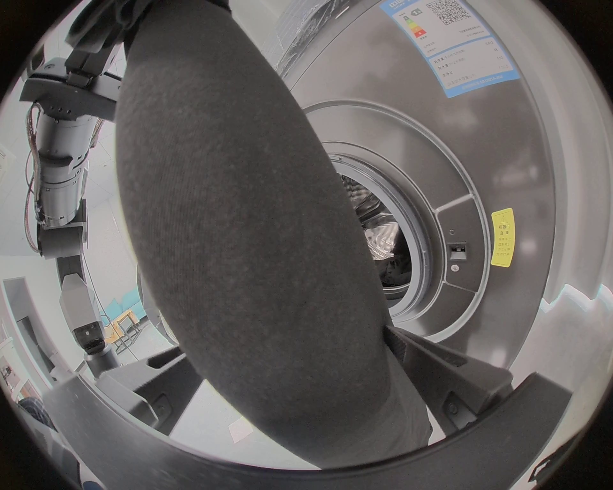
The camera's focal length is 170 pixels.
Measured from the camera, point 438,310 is 18cm away.
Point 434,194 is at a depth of 13cm.
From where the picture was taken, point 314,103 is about 16cm away.
